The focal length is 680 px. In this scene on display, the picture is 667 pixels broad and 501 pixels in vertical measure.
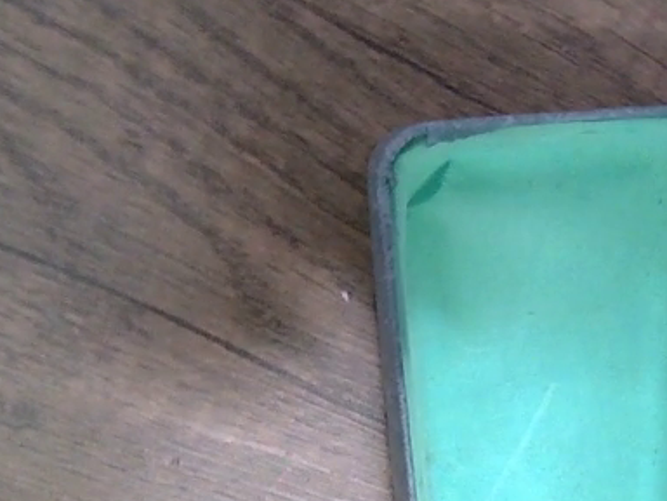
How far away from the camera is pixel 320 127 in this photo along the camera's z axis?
12.0cm

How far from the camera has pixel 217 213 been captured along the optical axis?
12.2 centimetres

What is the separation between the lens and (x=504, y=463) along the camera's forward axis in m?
0.14

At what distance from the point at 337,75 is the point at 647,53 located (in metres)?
0.06

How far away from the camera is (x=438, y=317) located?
0.423ft

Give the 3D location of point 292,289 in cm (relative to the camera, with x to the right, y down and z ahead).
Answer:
(-0.7, 0.7, 12.6)

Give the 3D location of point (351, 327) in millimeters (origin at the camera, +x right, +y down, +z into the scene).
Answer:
(4, 15, 128)

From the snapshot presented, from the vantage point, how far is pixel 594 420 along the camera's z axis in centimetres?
13.6

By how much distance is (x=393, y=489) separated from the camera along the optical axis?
136mm

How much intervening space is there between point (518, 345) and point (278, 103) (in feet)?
0.21

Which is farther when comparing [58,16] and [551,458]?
[551,458]

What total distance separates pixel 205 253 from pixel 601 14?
0.271ft

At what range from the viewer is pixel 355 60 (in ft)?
0.39

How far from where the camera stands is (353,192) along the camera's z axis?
0.12 metres

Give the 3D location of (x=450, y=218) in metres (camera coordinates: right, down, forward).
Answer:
(0.022, -0.006, 0.125)

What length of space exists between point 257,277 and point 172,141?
2.7cm

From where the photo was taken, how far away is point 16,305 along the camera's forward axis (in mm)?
122

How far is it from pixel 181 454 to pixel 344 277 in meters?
0.04

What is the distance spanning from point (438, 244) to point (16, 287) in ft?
0.24
